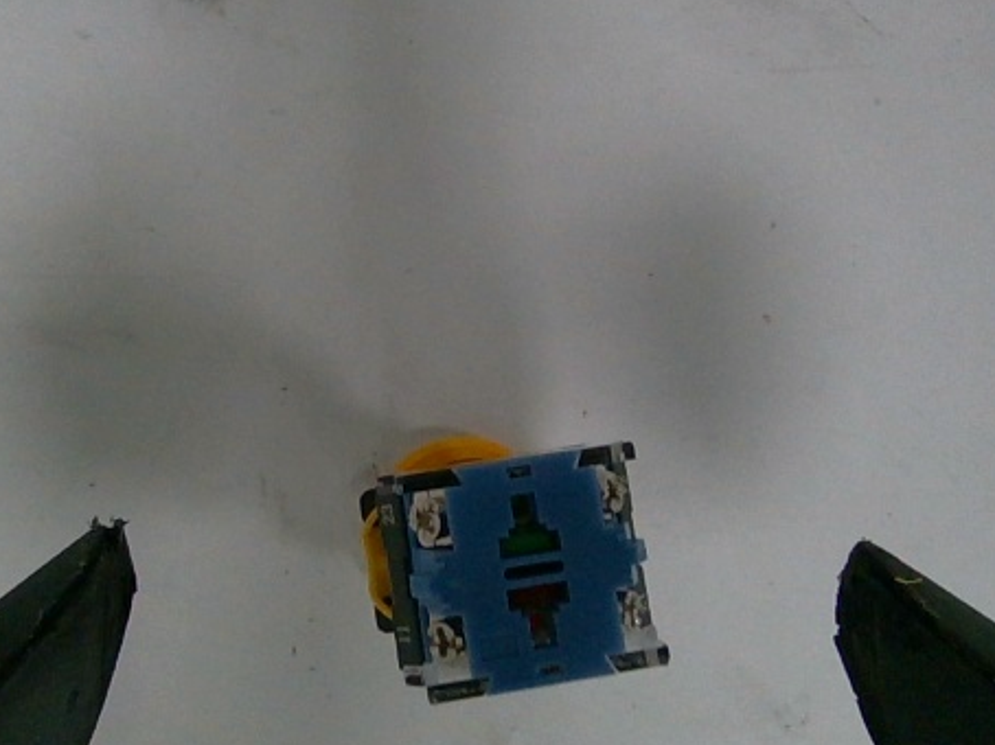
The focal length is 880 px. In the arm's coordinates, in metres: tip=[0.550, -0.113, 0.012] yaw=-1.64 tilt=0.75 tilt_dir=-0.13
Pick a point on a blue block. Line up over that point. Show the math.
Blue block: pixel (529, 568)
Spot straight below the gripper: (453, 536)
Gap right in the image ~ 0.010 m
Gap up in the image ~ -0.003 m
Image right, in the arm's axes = (cos(yaw), sin(yaw)) = (cos(-1.64), sin(-1.64)) = (-0.069, -0.998)
Image up, in the arm's axes = (-sin(yaw), cos(yaw)) = (0.998, -0.069)
Move = gap right * image right + gap up * image up = 0.010 * (-0.069, -0.998) + (-0.003) * (0.998, -0.069) = (-0.004, -0.010) m
Target = tip + move = (0.550, -0.113) + (-0.004, -0.010) = (0.546, -0.123) m
Distance to move = sqrt((-0.004)**2 + (-0.010)**2) = 0.011 m
Lined up before the move (within 0.02 m)? 0.011 < 0.02, so yes
